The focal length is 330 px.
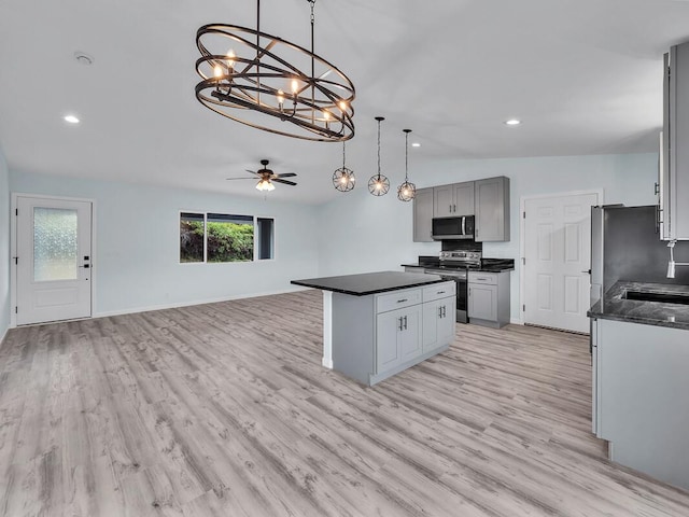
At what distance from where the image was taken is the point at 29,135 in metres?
3.87

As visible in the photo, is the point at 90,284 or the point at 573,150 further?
the point at 90,284

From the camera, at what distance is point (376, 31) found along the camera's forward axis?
2115mm

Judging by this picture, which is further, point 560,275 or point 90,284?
point 90,284

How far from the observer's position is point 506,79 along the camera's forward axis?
259 centimetres

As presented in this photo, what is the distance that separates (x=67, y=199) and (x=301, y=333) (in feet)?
14.5

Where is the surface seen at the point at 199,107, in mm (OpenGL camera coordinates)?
(-1473, 1538, -3391)

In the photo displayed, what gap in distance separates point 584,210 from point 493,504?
4343mm

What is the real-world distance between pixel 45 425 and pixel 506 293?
17.9 ft

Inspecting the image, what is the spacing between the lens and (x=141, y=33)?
222 cm

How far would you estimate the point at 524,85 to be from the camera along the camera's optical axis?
8.73ft

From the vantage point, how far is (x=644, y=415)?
5.95 feet

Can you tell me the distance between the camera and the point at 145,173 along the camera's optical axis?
5.50 m

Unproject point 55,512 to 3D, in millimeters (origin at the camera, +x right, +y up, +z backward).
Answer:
(-1385, -1215, -1598)

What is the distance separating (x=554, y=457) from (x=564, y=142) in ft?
11.7

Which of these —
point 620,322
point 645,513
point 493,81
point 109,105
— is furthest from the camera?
point 109,105

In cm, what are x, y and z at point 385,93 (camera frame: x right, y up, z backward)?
(38, 151, -305)

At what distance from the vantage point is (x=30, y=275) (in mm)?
5141

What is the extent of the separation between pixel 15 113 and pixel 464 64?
4273mm

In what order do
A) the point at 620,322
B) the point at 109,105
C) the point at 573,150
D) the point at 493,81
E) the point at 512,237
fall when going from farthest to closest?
the point at 512,237 → the point at 573,150 → the point at 109,105 → the point at 493,81 → the point at 620,322

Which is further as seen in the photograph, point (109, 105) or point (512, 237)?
point (512, 237)

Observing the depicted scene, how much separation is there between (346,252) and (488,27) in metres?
6.47

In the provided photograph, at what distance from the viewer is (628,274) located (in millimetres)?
3523
